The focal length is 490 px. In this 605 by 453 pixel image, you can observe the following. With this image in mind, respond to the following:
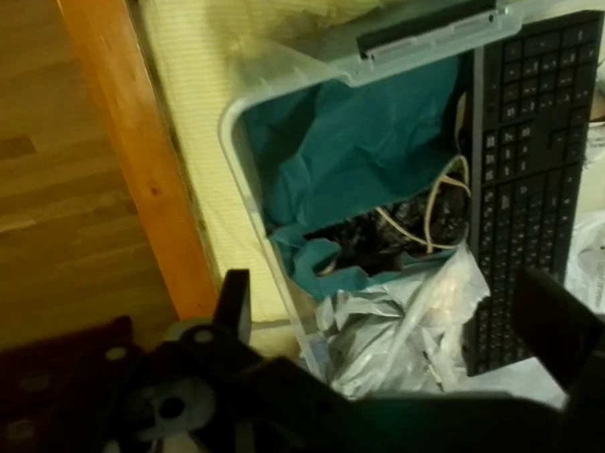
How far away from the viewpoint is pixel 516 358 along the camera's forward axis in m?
0.69

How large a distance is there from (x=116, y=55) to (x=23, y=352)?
1.91 metres

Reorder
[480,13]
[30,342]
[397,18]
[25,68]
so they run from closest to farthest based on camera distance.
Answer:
1. [480,13]
2. [397,18]
3. [25,68]
4. [30,342]

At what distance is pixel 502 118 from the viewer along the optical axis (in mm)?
478

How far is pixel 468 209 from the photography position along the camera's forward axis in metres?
0.52

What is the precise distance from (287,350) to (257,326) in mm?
85

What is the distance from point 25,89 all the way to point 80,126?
182 mm

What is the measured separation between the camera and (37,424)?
1.81 meters

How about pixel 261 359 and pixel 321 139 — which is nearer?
pixel 261 359

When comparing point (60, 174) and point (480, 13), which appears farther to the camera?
point (60, 174)

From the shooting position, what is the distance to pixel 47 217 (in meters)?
1.73

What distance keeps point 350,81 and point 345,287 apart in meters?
0.21

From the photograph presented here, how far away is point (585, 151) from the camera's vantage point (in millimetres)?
521

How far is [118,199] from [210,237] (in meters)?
1.06

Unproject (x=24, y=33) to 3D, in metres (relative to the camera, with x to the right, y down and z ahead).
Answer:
(-0.793, -0.551, 1.386)

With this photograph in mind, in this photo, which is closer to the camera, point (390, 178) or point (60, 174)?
point (390, 178)

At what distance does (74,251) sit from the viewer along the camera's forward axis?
181.6 centimetres

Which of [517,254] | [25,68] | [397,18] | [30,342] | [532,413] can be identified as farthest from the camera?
[30,342]

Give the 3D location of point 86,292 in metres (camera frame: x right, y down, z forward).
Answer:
(-0.850, 0.258, 1.915)

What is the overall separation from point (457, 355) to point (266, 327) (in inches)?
13.76

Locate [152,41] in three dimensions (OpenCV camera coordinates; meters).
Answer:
(-0.193, -0.239, 0.628)

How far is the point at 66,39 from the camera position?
1412mm

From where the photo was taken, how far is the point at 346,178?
19.24 inches
